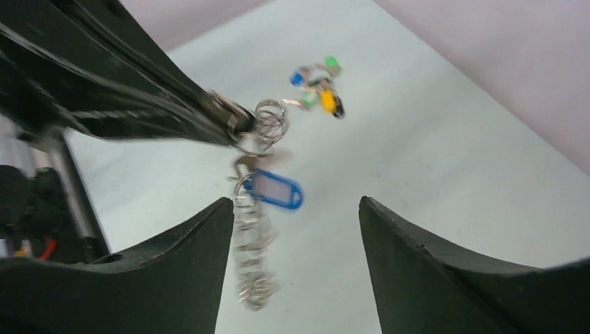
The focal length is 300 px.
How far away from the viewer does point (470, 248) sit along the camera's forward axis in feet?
1.46

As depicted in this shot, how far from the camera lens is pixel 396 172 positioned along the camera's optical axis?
0.50 m

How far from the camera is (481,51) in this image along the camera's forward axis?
0.53 meters

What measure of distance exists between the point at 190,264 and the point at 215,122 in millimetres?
88

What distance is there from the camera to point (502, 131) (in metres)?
0.52

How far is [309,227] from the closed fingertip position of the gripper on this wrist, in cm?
33.2

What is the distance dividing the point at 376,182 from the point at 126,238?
1.370 feet

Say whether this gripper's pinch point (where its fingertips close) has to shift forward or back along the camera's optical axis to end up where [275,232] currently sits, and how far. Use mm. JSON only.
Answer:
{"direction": "forward", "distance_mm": 322}

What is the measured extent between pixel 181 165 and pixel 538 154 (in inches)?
24.14

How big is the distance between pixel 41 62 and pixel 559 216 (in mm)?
621

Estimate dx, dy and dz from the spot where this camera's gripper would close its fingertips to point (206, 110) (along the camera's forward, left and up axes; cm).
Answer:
(0.4, 4.6, 4.7)

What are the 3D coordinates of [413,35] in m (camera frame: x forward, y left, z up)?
(0.627, -0.245, 0.280)

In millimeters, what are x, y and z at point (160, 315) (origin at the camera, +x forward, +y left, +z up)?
(70, 32, -35)

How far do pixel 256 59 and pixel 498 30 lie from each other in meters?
0.44

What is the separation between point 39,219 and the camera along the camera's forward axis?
44.4cm

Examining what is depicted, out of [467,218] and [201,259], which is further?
[467,218]

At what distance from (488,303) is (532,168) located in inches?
22.23

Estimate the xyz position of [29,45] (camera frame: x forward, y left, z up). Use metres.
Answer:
(0.108, 0.097, 0.045)

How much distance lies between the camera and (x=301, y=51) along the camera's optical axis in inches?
24.62

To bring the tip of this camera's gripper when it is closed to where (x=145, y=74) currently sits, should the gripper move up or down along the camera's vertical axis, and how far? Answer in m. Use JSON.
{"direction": "up", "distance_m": 0.061}

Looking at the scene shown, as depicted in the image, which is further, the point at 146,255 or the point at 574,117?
the point at 574,117

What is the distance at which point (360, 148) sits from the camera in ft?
1.72

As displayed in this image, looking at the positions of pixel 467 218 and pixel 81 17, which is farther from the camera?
pixel 467 218

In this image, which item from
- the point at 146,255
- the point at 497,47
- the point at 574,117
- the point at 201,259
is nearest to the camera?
the point at 146,255

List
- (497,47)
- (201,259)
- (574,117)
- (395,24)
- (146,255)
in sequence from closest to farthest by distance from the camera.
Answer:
(146,255)
(201,259)
(574,117)
(497,47)
(395,24)

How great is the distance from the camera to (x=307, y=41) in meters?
0.64

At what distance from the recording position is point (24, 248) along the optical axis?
480 mm
